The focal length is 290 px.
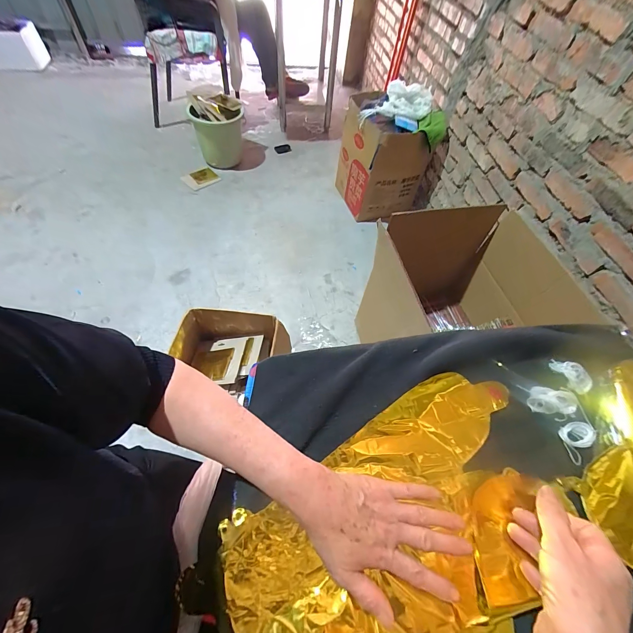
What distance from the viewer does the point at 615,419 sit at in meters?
0.396

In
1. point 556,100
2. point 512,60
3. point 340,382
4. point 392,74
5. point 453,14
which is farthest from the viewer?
point 392,74

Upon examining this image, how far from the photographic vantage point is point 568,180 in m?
0.840

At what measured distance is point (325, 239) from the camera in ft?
5.060

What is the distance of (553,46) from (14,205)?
229.0cm

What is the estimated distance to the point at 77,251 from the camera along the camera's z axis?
1.356 meters

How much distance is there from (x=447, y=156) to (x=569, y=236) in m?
0.739

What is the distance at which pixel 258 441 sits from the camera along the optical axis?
320 millimetres

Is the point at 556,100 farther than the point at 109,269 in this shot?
No

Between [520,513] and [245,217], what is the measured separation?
1606mm

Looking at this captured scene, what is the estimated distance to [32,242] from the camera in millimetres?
1353

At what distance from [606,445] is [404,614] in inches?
13.11

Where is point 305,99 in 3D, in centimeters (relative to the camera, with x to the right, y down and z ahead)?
(-7.0, -142.2, 191.3)

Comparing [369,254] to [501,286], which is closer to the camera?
[501,286]

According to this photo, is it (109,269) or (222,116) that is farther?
(222,116)

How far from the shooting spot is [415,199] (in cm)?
163.5

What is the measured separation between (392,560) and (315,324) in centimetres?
99.2

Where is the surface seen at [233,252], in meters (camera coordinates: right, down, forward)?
(-0.417, -0.319, 1.458)

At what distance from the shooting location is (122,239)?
4.562 ft

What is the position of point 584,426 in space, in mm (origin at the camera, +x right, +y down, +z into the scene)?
(357, 146, 389)

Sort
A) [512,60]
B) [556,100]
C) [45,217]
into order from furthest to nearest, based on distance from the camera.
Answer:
1. [45,217]
2. [512,60]
3. [556,100]

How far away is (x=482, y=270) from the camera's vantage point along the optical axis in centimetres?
104.4

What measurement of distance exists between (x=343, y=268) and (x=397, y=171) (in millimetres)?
522
